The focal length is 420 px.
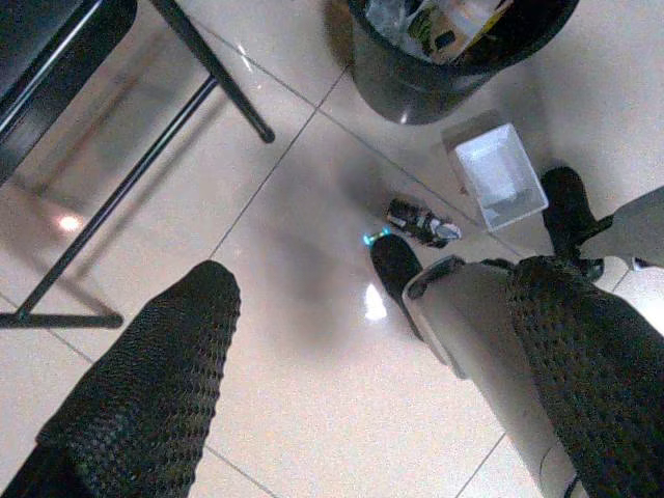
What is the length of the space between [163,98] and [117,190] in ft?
0.55

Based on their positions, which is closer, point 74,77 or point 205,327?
point 205,327

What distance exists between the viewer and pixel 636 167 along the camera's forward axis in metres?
0.64

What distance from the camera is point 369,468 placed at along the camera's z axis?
65.7cm

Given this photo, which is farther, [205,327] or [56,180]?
[56,180]

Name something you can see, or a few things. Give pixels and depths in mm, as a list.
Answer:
- tiled floor (311, 206): 645 mm

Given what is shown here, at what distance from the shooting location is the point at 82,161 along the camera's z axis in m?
0.63

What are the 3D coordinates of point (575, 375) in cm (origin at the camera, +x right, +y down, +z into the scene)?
(4.3, 2.3, 7.6)

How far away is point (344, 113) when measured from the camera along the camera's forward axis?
638mm

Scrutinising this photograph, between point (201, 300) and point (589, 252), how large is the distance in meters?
0.62

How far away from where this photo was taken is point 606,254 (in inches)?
21.19

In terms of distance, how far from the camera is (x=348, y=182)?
0.64 m

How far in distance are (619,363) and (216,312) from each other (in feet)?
0.23

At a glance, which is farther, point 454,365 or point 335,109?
point 335,109

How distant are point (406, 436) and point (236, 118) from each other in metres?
0.56

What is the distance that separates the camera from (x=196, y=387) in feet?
0.23

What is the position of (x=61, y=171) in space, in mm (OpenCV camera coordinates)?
(-419, -119, 634)

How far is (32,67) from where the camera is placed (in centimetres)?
29.6
